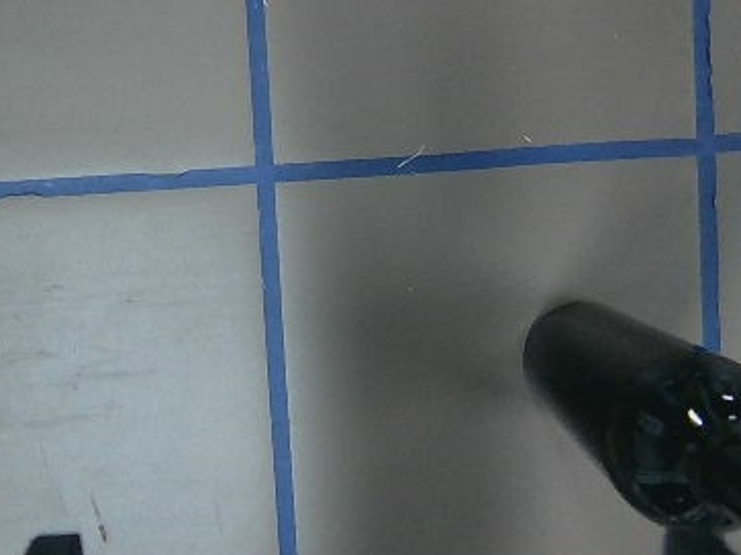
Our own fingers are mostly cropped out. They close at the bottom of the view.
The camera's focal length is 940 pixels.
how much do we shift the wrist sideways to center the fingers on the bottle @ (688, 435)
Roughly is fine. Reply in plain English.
The lateral offset of the bottle @ (688, 435) from the gripper fingertips is 0.13 meters right.
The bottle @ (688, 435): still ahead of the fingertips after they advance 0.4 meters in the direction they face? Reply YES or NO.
NO
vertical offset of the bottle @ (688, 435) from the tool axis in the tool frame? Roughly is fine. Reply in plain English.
The TCP, moving up or down in the end effector's frame to center on the bottle @ (688, 435), needs to go 0.04 meters down.
